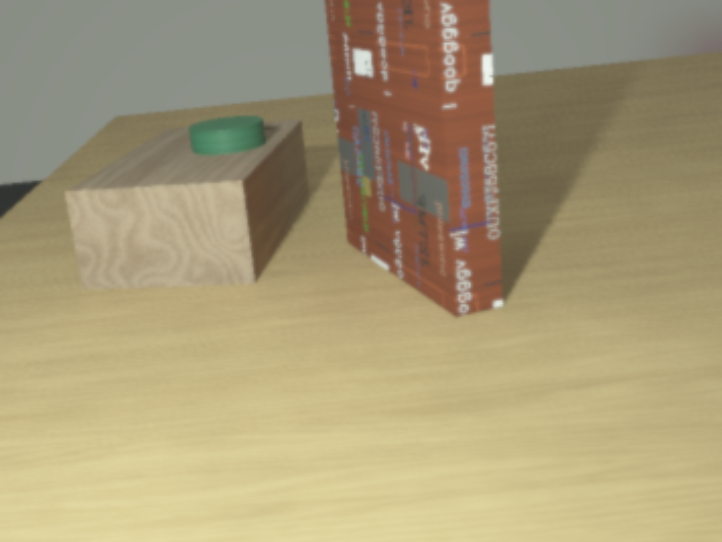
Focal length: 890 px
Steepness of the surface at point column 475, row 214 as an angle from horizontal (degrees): 90°
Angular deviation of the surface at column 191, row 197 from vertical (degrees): 0°
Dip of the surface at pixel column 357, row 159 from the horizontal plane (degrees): 90°
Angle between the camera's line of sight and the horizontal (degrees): 20°
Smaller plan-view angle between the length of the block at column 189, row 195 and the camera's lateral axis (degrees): 83°
